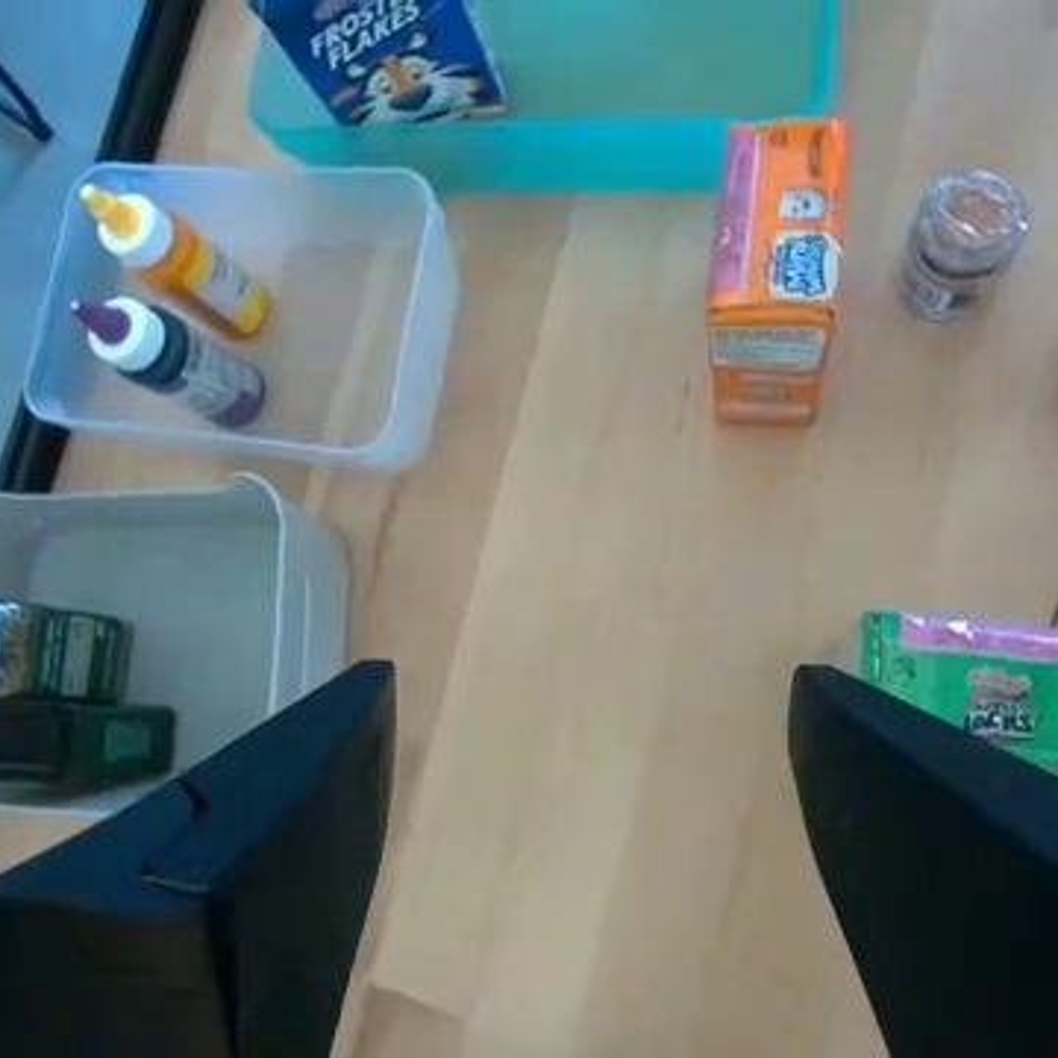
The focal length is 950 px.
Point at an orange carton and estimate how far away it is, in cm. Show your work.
Position in the image: (783, 166)
Edge pixels: (712, 266), (835, 275)
Span in pixels = √((835 − 712)² + (275 − 266)²) = 123 px
Physical span ≈ 3.8 cm
Depth = focal length × physical span ÷ span in pixels = 950 × 3.8 ÷ 123 = 29.3 cm
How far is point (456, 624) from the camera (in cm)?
43.6
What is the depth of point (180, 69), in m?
0.52
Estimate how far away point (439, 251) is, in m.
0.42
